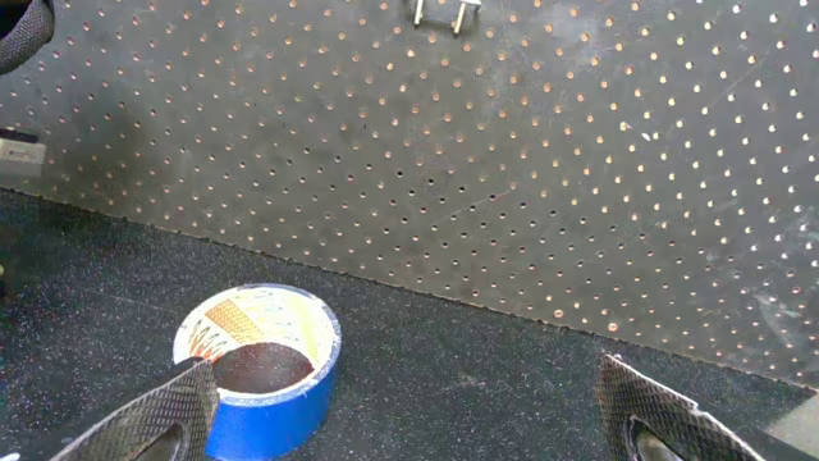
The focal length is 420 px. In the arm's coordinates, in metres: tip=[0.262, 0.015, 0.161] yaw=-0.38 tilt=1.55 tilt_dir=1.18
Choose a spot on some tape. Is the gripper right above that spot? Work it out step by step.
Tape: pixel (262, 365)
Going straight down, the gripper lands: below the image
Gap right in the image ≈ -0.065 m
Gap up in the image ≈ 0.124 m
Image right, in the arm's axes = (cos(yaw), sin(yaw)) = (cos(-0.38), sin(-0.38)) = (0.929, -0.371)
Image up, in the arm's axes = (-sin(yaw), cos(yaw)) = (0.371, 0.929)
Move = gap right × image right + gap up × image up = -0.065 × (0.929, -0.371) + 0.124 × (0.371, 0.929) = (-0.014, 0.139) m
Target = tip + move = (0.262, 0.015) + (-0.014, 0.139) = (0.248, 0.154) m
Distance to move = √((-0.014)² + 0.139²) = 0.140 m
Lined up (within 0.02 m)? 0.140 ≥ 0.02, so no
